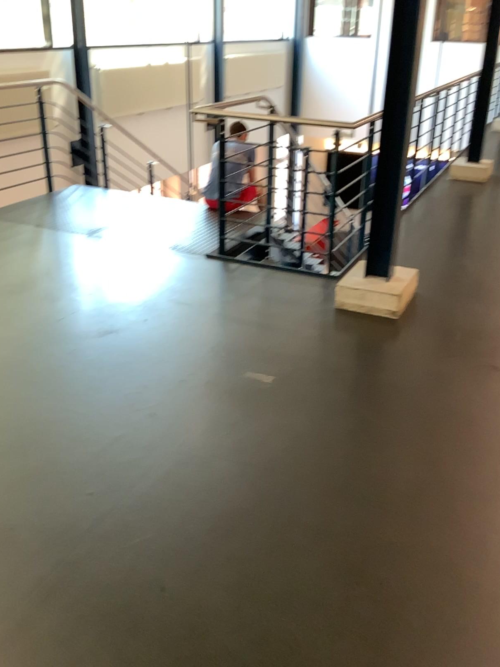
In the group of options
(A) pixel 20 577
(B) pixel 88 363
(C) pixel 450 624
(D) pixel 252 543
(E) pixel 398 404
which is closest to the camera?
(C) pixel 450 624

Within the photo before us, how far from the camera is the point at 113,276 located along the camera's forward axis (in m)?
4.31

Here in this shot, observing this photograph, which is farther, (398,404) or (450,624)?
(398,404)

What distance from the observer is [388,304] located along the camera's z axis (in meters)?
3.77

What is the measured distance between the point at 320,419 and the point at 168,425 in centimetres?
64

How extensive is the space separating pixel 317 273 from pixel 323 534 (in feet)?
8.07

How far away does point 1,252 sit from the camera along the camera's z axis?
4771 mm

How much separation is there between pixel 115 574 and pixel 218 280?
8.26 feet

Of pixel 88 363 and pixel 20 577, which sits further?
pixel 88 363

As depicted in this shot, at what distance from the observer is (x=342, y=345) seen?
11.4 ft

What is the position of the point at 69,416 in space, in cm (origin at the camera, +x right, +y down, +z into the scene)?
(-76, 35, 280)

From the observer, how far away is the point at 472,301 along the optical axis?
159 inches

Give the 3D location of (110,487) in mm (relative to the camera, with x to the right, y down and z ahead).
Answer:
(-500, 551, 2387)

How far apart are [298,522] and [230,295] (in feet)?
6.68

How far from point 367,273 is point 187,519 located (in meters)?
2.19

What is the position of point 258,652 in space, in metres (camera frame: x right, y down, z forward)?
(0.02, 0.85, 1.78)

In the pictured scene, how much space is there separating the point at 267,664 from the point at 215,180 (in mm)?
3451

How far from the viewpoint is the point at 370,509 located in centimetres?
230

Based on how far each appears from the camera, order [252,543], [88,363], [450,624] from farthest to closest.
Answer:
[88,363]
[252,543]
[450,624]

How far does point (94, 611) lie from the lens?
1.89 meters

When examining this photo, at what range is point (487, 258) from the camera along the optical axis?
4.78 metres

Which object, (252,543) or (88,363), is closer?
(252,543)

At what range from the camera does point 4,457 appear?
2542 mm
